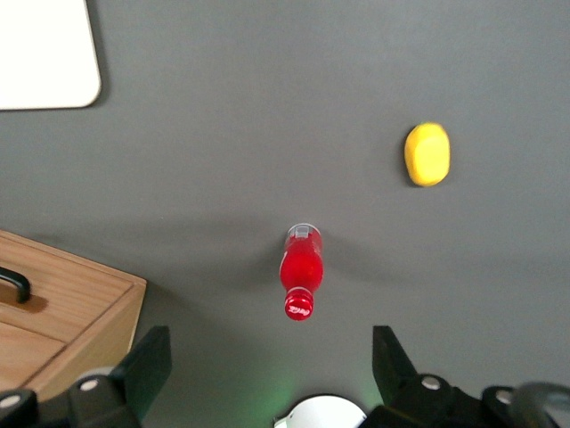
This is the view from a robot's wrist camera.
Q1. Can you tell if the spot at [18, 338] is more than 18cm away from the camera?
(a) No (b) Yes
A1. b

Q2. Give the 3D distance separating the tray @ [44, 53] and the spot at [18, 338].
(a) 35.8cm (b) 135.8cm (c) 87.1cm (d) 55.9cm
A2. a

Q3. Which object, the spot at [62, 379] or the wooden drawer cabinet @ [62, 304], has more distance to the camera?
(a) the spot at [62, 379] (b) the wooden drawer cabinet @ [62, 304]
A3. b

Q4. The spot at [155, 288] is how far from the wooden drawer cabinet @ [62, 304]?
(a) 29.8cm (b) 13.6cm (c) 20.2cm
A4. b

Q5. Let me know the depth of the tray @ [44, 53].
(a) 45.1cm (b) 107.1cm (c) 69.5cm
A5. a

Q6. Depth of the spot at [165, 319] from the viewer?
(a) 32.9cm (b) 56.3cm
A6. b

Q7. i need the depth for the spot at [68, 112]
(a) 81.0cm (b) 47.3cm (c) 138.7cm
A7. b

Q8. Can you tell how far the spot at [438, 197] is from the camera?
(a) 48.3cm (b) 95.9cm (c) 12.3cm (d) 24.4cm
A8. a

